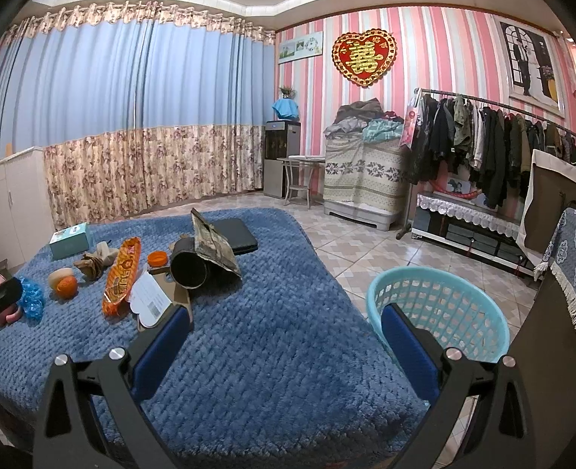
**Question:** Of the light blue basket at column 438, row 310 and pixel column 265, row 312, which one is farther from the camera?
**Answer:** the light blue basket at column 438, row 310

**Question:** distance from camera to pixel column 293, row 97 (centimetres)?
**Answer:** 278.6 centimetres

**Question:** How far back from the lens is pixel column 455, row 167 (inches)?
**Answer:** 65.5 inches

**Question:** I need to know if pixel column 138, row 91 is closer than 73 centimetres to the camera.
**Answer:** no

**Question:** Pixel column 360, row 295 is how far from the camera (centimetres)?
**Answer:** 111.8 centimetres

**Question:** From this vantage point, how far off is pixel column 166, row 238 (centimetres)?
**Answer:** 47.0 centimetres

